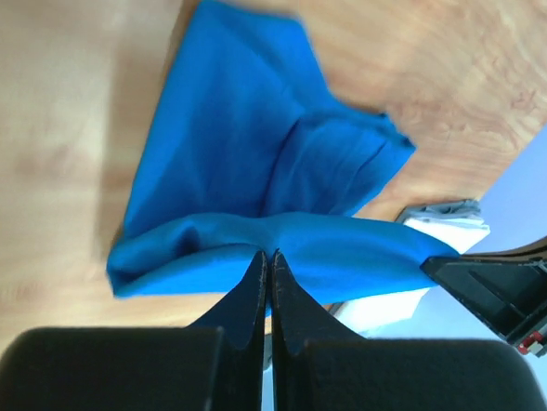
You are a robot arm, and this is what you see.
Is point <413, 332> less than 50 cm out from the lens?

No.

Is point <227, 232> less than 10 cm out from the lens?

No.

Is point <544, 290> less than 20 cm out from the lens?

No.

